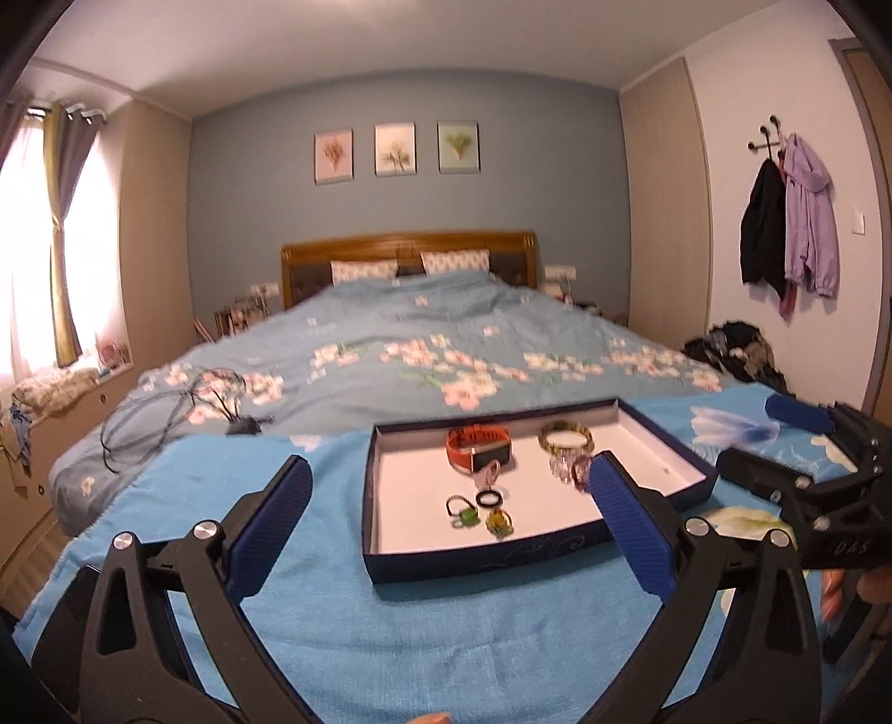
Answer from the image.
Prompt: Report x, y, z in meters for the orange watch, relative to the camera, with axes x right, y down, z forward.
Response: 0.036, 0.085, 0.316

